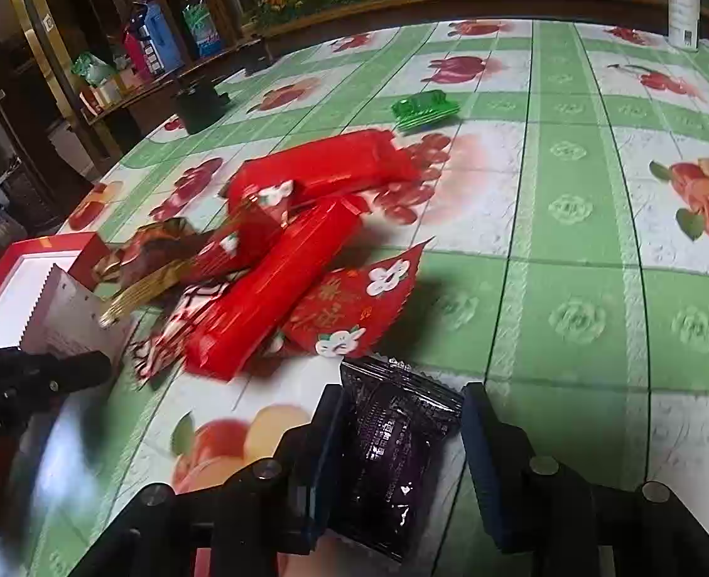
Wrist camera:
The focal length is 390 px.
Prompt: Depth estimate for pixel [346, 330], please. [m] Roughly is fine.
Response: 0.13

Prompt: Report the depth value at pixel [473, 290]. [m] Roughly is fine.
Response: 0.15

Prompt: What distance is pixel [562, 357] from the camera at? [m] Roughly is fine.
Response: 0.12

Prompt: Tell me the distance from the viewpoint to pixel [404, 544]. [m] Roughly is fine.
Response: 0.10

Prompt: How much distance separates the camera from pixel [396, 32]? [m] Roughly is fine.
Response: 0.49

